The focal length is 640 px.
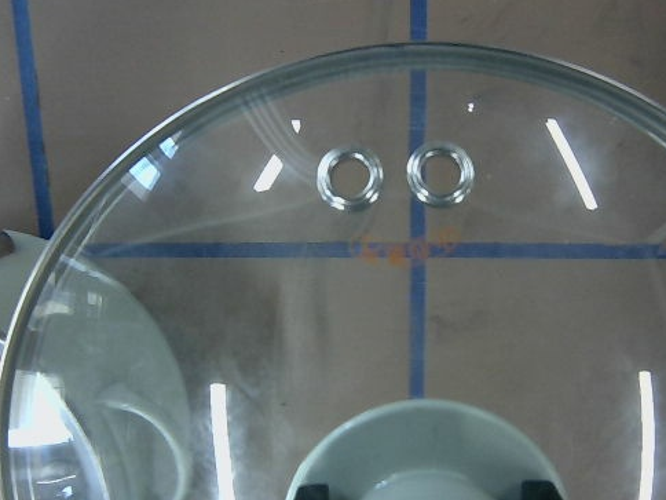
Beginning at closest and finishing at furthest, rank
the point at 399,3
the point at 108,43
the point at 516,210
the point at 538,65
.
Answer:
the point at 538,65, the point at 516,210, the point at 399,3, the point at 108,43

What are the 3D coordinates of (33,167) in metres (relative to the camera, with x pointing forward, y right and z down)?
(0.428, -0.192, -0.053)

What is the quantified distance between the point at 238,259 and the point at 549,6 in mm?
234

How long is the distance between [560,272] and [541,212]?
81mm

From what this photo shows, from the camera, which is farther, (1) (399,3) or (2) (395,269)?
(2) (395,269)

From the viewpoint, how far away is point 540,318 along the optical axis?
0.41m

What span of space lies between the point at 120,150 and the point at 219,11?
10.7 cm

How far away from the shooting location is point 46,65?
1.357 ft

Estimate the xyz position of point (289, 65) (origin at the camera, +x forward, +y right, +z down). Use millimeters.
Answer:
(175, -12, -50)

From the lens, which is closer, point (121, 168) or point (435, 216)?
point (121, 168)

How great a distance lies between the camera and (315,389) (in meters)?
0.39

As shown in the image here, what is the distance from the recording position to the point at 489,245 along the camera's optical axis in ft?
1.32

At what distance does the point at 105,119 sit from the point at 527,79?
1.045ft

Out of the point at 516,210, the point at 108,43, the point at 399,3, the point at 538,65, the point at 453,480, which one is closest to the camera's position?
the point at 453,480

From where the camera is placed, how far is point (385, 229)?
1.309 feet

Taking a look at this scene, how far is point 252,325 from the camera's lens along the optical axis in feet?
1.24

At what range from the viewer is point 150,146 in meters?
0.18

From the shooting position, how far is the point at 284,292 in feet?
1.26

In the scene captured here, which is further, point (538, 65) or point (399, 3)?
point (399, 3)

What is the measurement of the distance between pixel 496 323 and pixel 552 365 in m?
0.05

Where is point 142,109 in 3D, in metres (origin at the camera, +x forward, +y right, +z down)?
(0.412, -0.119, -0.088)

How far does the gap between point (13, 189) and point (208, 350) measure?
0.18m

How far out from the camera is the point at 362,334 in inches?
16.56
